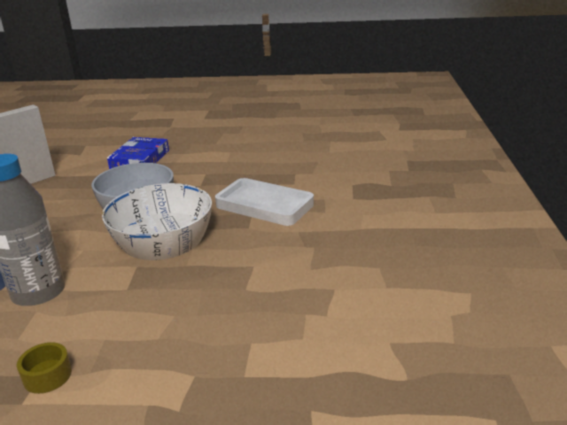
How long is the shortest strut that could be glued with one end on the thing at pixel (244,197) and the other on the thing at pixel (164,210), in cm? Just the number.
3.2
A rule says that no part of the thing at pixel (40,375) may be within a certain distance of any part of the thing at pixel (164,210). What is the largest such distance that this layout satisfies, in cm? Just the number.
13.9
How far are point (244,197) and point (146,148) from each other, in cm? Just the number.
19.7
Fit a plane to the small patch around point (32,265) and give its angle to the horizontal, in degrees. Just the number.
90
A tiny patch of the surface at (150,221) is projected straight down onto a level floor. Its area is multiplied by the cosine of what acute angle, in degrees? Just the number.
0
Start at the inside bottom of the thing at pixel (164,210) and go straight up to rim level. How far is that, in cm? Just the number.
3.2
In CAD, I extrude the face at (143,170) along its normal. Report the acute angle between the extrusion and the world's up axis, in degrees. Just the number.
81
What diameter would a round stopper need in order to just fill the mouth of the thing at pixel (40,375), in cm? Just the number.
3.0
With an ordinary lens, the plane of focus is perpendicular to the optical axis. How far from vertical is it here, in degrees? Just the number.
29
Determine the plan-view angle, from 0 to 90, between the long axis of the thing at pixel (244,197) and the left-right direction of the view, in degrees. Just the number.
30
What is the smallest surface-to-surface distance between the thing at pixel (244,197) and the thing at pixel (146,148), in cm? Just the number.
14.2
